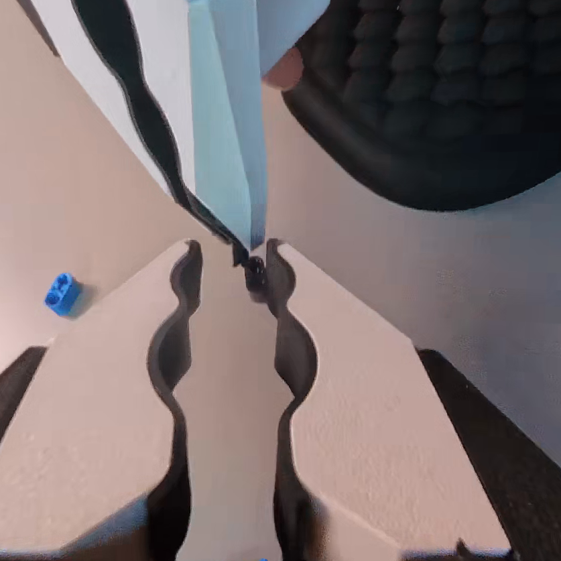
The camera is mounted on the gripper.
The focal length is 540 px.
Give me the range from the camera to the black chair near [532, 43]. No need to be exact. Tell me briefly.
=> Approximately 208 mm.
Give me the range from the camera to point [122, 230]. No need to be exact. Tell me briefly.
=> Approximately 218 mm.
Give me the range from the camera to point [556, 263]. No need to be exact. Tell me briefly.
=> Approximately 189 mm.
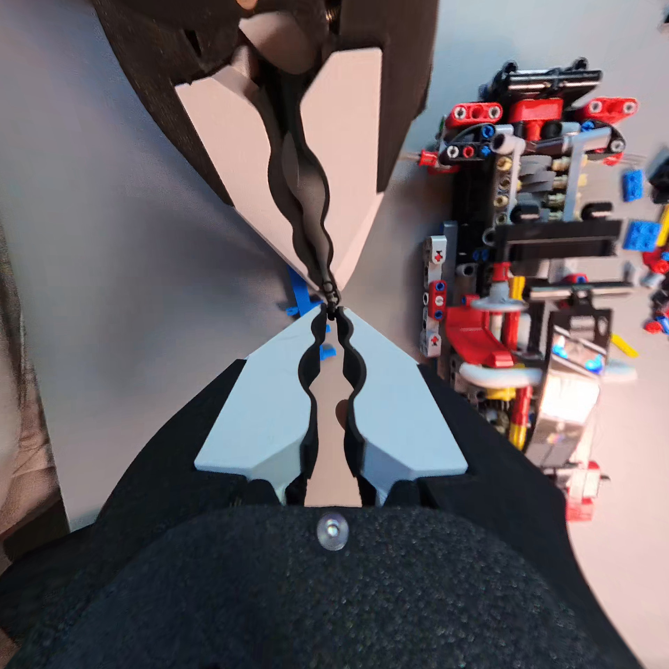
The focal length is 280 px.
Give me the range from the camera to point [451, 121]. No need to be exact. Tell me briefly.
=> Approximately 131 mm.
Give me the range from the camera to the sleeve near [21, 416]. No need to be exact. Tell me briefly.
=> Approximately 176 mm.
Give me the range from the camera to point [27, 497]. No need to be exact. Tell me briefly.
=> Approximately 199 mm.
